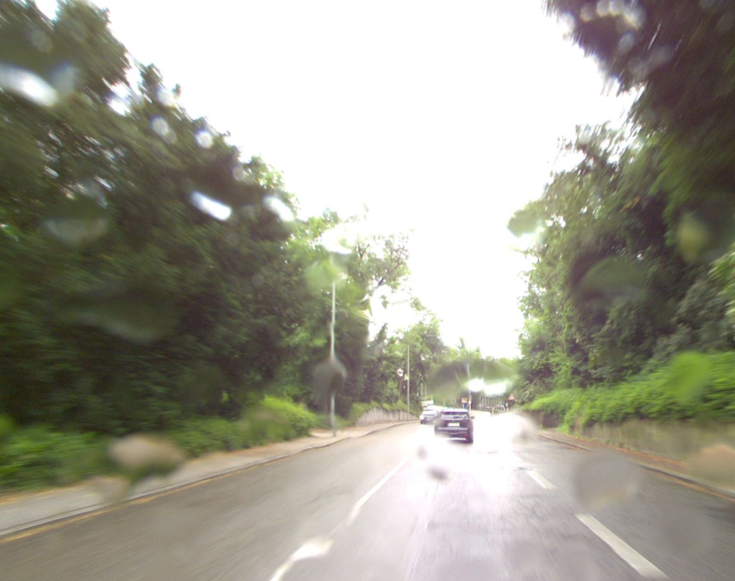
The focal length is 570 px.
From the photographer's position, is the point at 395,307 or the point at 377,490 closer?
the point at 377,490

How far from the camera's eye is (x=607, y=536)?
241 inches

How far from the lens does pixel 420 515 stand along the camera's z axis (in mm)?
7893

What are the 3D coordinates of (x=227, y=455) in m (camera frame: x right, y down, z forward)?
(-4.67, 5.57, 19.54)

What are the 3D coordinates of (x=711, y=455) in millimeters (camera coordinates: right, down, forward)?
(8342, 3827, 12218)

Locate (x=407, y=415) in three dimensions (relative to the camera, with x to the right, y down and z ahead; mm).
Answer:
(5351, 15937, 71883)

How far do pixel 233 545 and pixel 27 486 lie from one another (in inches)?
272

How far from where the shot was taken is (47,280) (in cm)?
1293

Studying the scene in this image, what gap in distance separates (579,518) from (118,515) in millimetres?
7169

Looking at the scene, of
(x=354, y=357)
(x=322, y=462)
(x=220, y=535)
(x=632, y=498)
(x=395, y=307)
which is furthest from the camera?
(x=395, y=307)

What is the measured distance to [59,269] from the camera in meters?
12.3

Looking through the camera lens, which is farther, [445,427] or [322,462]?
[445,427]

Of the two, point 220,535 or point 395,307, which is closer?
point 220,535

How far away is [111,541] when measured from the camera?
733 cm

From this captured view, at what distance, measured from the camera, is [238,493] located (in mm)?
11400

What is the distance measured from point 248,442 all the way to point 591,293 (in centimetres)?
1553

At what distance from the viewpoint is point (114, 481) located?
1302 centimetres

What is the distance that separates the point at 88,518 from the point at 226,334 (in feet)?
31.6

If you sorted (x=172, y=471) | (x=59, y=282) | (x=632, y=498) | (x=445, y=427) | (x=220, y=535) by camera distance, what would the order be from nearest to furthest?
(x=220, y=535) < (x=632, y=498) < (x=59, y=282) < (x=172, y=471) < (x=445, y=427)

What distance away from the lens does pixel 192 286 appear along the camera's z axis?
15.3 meters

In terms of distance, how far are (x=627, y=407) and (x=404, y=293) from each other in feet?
148

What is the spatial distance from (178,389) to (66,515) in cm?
736

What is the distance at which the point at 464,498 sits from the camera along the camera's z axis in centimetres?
927
